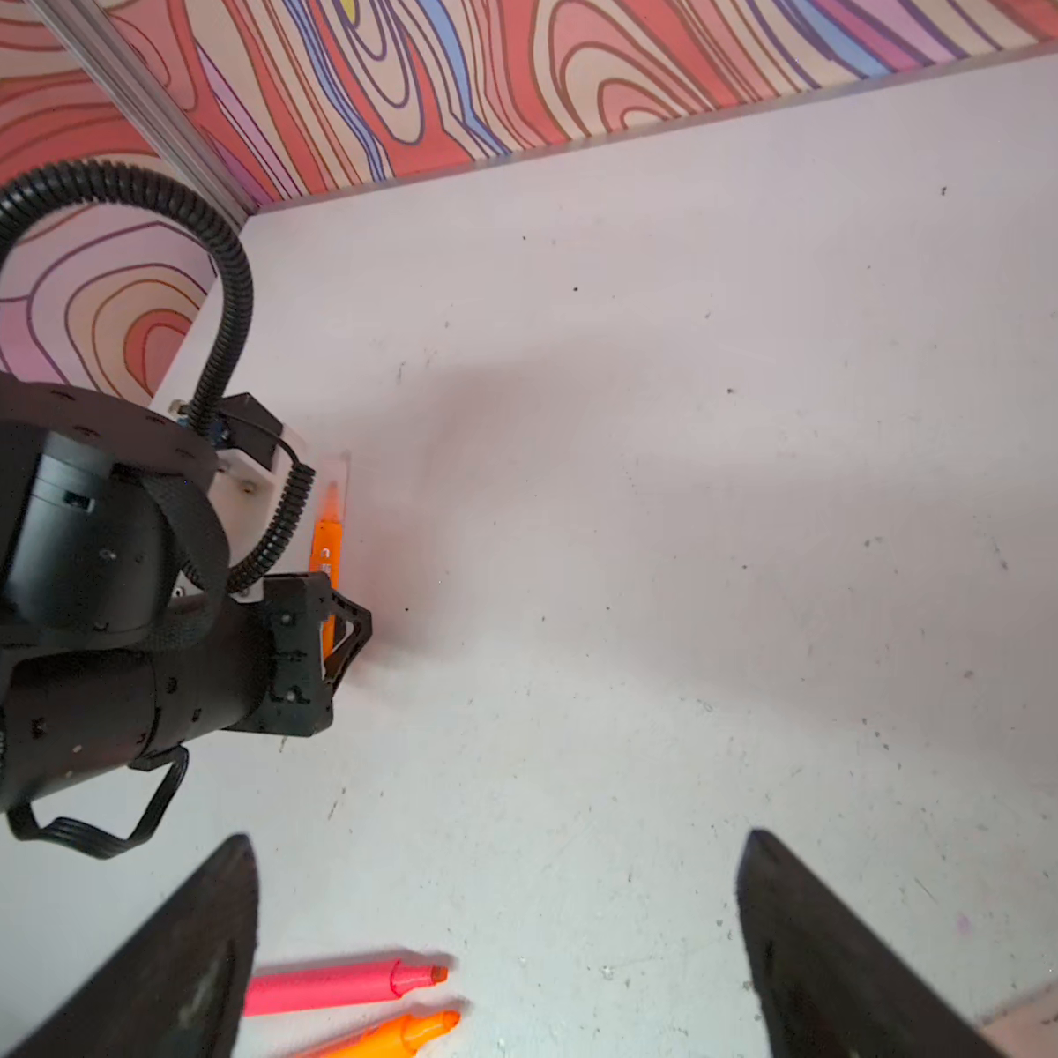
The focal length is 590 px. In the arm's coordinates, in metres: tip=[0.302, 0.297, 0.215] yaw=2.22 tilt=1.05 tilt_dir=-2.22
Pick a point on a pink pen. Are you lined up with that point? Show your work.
Pink pen: at (372, 982)
Where the gripper would land if lowered straight down: (677, 878)
Error right in the picture ≈ -0.145 m
Error up in the picture ≈ -0.038 m
Picture right, in the arm's axes = (cos(yaw), sin(yaw)) = (cos(2.22), sin(2.22)) = (-0.605, 0.797)
Picture up, in the arm's axes = (-sin(yaw), cos(yaw)) = (-0.797, -0.605)
Move = error right × picture right + error up × picture up = -0.145 × (-0.605, 0.797) + (-0.038) × (-0.797, -0.605) = (0.118, -0.093) m
New position = tip + move = (0.302, 0.297) + (0.118, -0.093) = (0.420, 0.204) m
Distance to move = √(0.118² + (-0.093)²) = 0.150 m
Lined up (within 0.02 m)? 0.150 ≥ 0.02, so no
